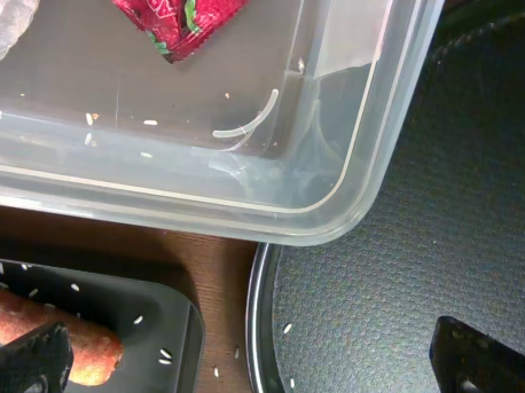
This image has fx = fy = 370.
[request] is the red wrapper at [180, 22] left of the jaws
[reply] yes
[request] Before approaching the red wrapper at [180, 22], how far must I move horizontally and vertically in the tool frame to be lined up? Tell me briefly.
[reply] You'd move 3.2 centimetres to the left and 7.3 centimetres up.
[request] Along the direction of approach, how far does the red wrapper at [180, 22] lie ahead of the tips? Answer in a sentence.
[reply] Moving straight along its axis, the tool tip reaches the level of the red wrapper at [180, 22] after 11.4 centimetres.
